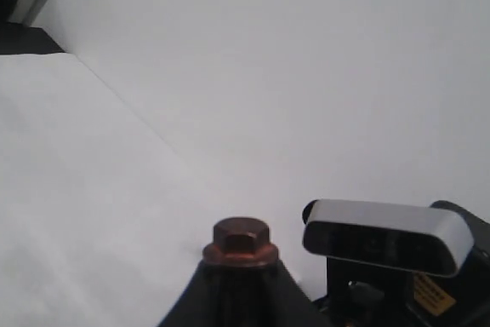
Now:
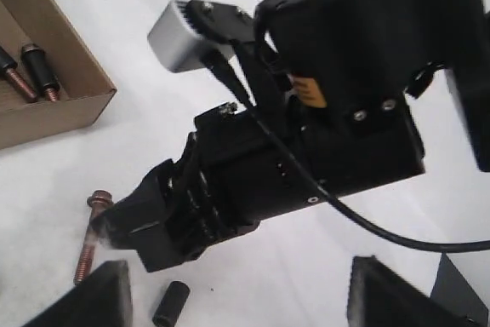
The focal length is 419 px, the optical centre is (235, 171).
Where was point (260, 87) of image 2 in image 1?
moved
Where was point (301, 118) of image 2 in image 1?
moved
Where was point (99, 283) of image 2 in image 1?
on the gripper
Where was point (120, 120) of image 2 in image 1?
out of view
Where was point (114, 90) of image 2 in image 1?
out of view
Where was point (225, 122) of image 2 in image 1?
moved
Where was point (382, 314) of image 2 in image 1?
on the gripper
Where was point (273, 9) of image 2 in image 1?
moved
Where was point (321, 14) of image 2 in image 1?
moved
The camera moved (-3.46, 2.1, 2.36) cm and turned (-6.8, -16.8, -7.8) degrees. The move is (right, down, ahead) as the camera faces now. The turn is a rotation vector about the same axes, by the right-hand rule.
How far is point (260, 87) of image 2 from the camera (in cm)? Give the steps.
Match in image 1: it moved, so can't triangulate
Estimated depth ~ 18.2 cm
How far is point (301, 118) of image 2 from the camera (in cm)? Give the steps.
Match in image 1: it moved, so can't triangulate
Estimated depth ~ 18.6 cm
